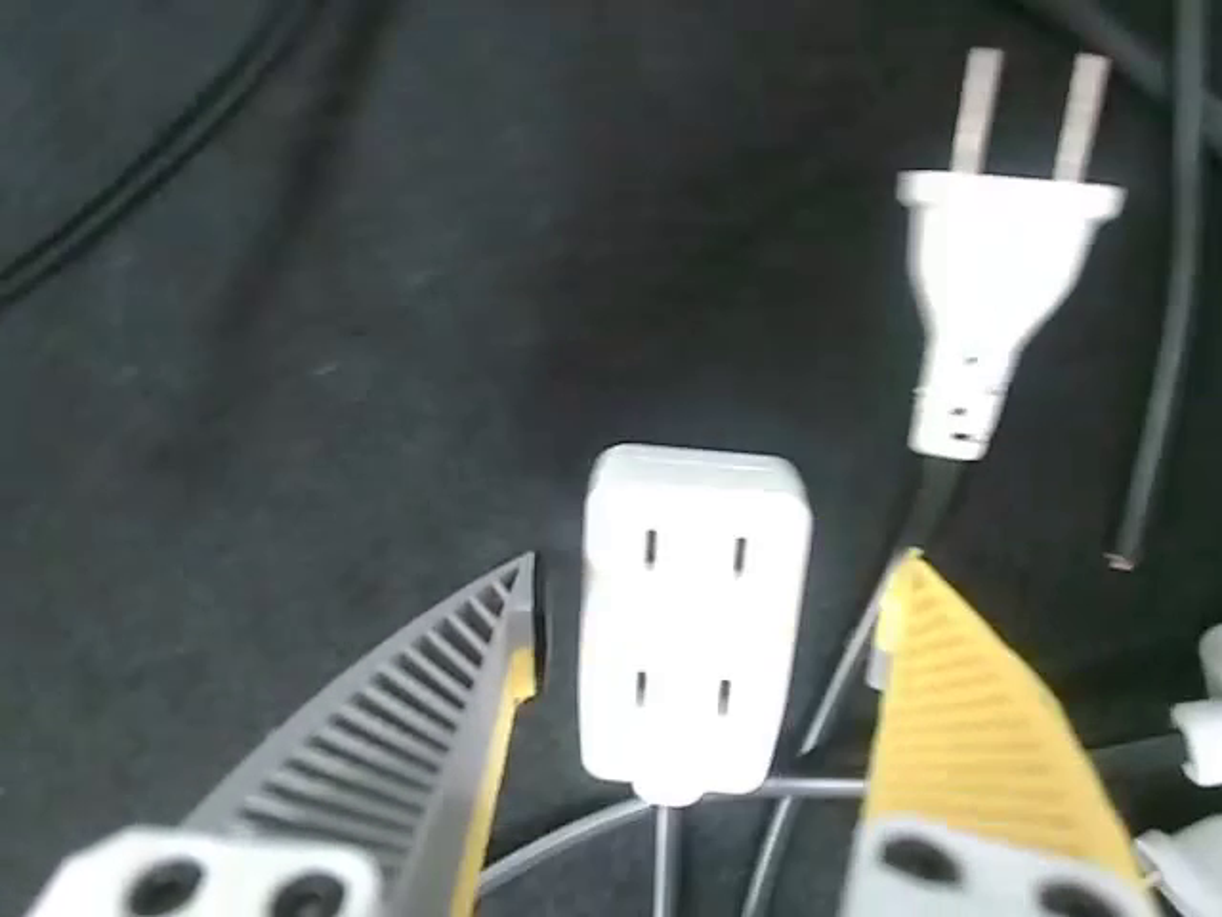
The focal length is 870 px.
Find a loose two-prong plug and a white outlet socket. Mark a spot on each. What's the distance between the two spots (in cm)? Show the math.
Loose two-prong plug: at (999, 237), depth ≈ 11.2 cm
White outlet socket: at (690, 631), depth ≈ 12.1 cm
Difference in the image plane ≈ 6.5 cm
Depth difference = 12.1 - 11.2 = 0.9 cm
Distance = sqrt(difference in the image plane^2 + depth difference^2) = sqrt(6.5^2 + 0.9^2) = 6.6 cm
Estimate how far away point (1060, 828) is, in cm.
7.7
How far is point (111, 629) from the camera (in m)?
0.152
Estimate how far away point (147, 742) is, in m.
0.157
